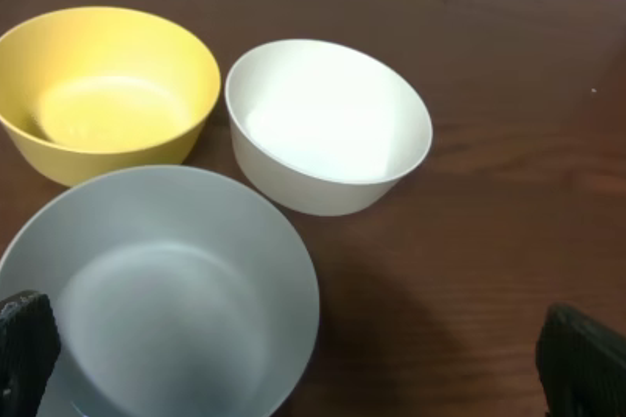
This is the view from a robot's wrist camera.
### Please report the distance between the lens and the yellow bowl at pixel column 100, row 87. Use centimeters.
31.6 cm, roughly.

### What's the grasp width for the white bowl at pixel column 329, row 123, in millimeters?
About 116 mm, judging by the image.

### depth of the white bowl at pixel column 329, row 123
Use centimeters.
Looks like 33.8 cm.

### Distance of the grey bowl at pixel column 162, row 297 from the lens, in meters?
Around 0.233 m.

